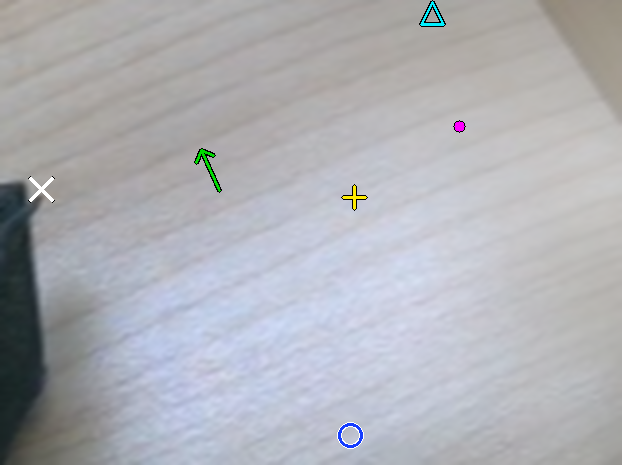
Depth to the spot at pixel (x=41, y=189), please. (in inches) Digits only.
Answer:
4.4
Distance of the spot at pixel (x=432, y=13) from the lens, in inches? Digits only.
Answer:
5.0
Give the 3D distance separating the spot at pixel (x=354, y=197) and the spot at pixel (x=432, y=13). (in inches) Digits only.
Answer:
1.3
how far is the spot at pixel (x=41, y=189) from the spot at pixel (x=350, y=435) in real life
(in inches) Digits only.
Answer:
2.0
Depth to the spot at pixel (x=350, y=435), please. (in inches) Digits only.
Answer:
3.9
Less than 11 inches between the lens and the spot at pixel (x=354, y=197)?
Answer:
yes
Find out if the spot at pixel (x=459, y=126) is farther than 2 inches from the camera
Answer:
yes
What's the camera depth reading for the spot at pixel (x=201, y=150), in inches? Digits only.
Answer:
4.5
